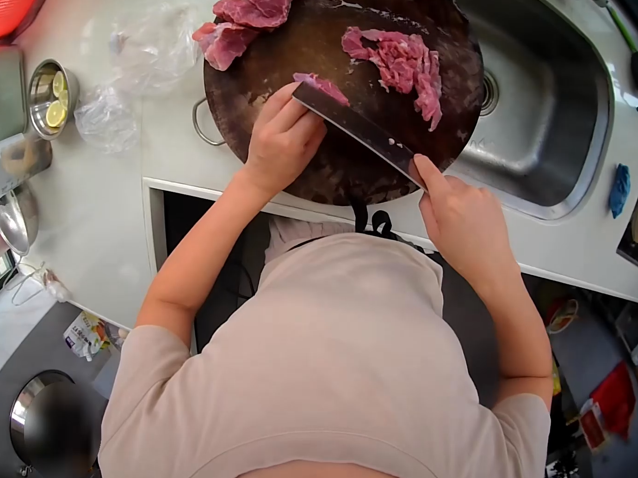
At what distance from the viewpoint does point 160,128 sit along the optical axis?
35.7cm

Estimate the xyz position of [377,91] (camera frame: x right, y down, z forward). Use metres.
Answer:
(0.070, -0.166, 0.288)

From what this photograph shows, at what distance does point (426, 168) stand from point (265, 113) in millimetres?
166

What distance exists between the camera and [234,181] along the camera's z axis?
0.314 meters

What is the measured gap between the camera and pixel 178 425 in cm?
14.5

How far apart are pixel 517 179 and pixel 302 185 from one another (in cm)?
48.8

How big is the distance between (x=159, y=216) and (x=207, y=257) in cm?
21.6

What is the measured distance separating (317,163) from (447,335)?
0.242 m

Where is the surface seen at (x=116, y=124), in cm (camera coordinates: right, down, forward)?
(-29.9, -17.1, 32.0)

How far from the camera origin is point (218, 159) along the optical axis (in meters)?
0.380

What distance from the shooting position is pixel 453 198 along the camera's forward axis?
0.215m

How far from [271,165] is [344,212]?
156 millimetres

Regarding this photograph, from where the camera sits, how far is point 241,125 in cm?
31.6

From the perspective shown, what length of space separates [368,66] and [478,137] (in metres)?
0.394

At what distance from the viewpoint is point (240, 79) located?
287 mm

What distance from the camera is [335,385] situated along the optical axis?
0.168m

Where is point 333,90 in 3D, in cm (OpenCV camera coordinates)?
(1.8, -15.7, 27.4)

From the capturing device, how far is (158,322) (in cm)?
27.8
